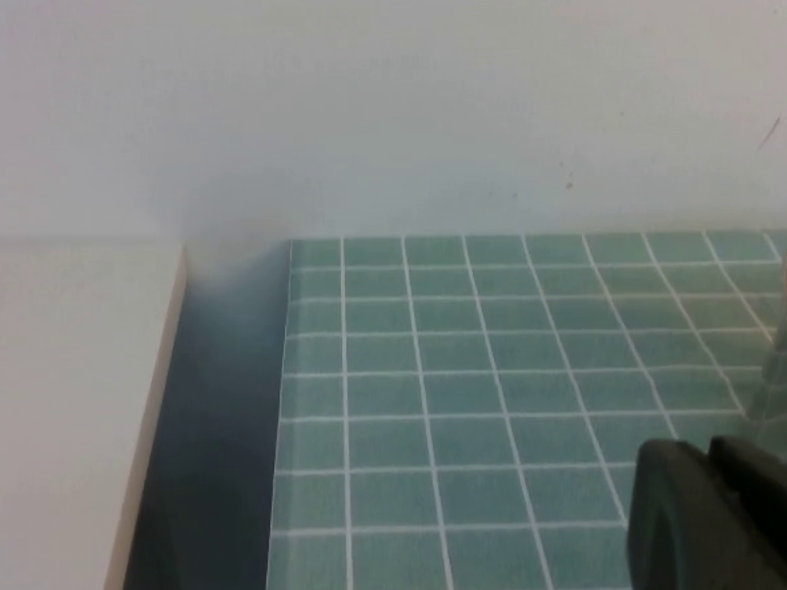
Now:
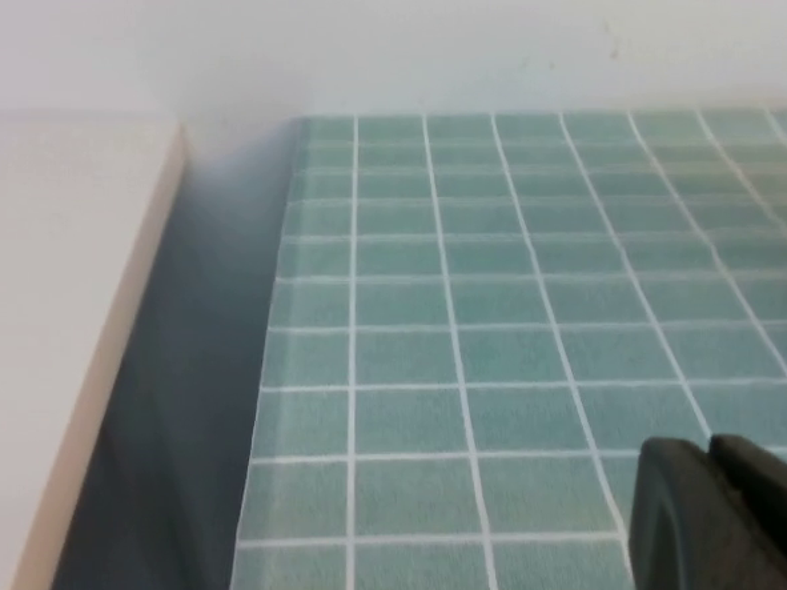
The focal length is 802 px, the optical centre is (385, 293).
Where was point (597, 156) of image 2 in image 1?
[554, 278]
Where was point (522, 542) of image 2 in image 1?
out of view
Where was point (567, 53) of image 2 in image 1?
[529, 182]
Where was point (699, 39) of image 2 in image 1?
[644, 171]
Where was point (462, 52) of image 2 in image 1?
[437, 181]
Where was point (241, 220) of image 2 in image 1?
[236, 318]
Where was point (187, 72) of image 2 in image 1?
[191, 196]
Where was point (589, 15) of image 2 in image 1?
[547, 152]
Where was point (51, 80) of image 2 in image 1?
[67, 203]
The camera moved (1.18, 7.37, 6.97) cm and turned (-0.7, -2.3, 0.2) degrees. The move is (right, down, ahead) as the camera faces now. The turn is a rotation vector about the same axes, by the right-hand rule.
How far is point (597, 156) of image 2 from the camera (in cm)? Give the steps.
Match in image 1: (554, 278)
Lens distortion: small
With the camera's turn undone = (554, 278) rotated by (0.7, 2.3, -0.2) degrees = (588, 267)
Parallax in y = 267 - 156 = 111 px
Pixels from centre = 267 - 293 = -26 px
Depth = (focal length · move down - pixels from centre · move ahead) / parallax = (802 · 7.37 - (-26) · 6.97) / 111 = (5910.74 - (-181.22)) / 111 = 6091.96 / 111 = 54.9 cm
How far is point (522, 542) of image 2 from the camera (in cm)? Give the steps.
Match in image 1: out of view, so can't triangulate
Depth by eye ≈ 30.0 cm
